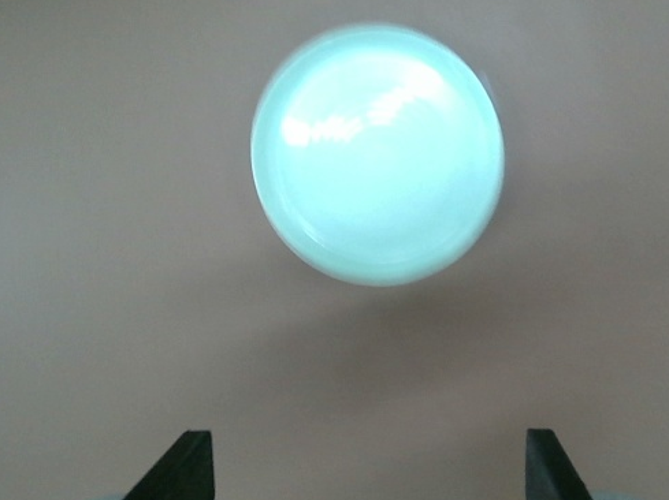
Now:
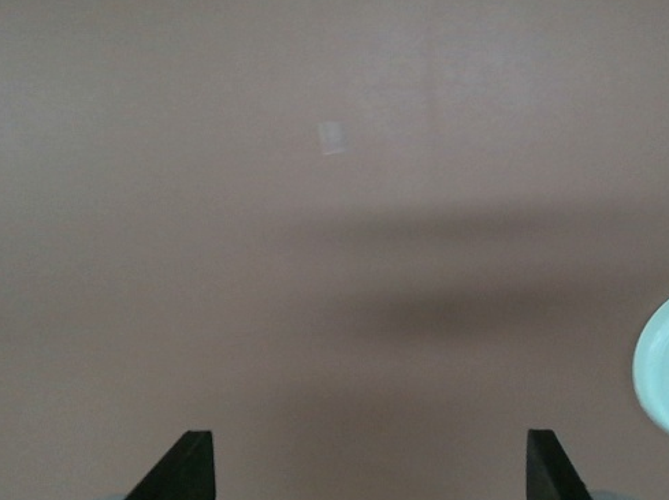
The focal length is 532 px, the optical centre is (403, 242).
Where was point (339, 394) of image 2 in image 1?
[565, 419]
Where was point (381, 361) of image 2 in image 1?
[607, 362]
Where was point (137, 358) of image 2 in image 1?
[298, 455]
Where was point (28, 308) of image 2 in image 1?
[140, 434]
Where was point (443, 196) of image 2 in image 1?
[640, 134]
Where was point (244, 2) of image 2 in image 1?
out of view
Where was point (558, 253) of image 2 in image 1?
out of view
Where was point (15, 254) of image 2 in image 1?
[109, 371]
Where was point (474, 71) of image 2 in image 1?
out of view
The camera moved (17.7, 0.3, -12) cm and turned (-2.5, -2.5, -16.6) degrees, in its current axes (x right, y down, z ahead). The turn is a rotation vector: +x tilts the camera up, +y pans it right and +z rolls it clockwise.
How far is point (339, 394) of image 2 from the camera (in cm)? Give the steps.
Same point in image 1: (565, 419)
Lens distortion: small
Corrected for the turn = (565, 419) rotated by (2.5, 2.5, 16.6) degrees = (534, 438)
Disparity in x = 534 − 339 = 195 px
Pixels from centre = 534 − 403 = 131 px
Depth = (focal length × move right − pixels from centre × move ahead) ÷ disparity = (532 × 17.7 − 131 × (-12)) ÷ 195 = (9416.4 − (-1572)) ÷ 195 = 10988.4 ÷ 195 = 56.4 cm
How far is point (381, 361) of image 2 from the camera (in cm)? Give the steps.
Same point in image 1: (607, 362)
Lens distortion: small
Corrected for the turn = (607, 362) rotated by (2.5, 2.5, 16.6) degrees = (591, 397)
Disparity in x = 591 − 381 = 210 px
Pixels from centre = 591 − 403 = 188 px
Depth = (focal length × move right − pixels from centre × move ahead) ÷ disparity = (532 × 17.7 − 188 × (-12)) ÷ 210 = (9416.4 − (-2256)) ÷ 210 = 11672.4 ÷ 210 = 55.6 cm
